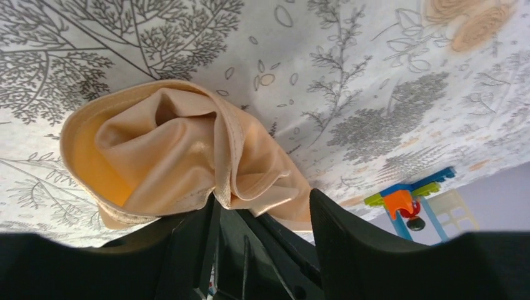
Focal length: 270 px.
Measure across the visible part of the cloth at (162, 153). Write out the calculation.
True size ≈ 10.7 cm
Endpoints: (61, 153), (287, 155)
Size in the image = √((287 - 61)² + (155 - 153)²) = 226 px
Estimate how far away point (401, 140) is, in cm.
25.4
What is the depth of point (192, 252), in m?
0.100
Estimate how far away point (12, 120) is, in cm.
10.4
